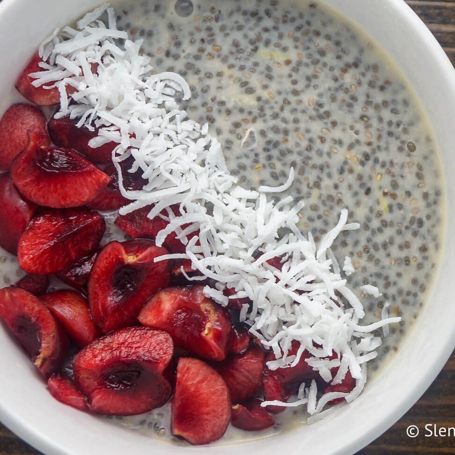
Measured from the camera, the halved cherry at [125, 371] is 213 mm away.
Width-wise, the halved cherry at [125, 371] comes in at 21 mm.
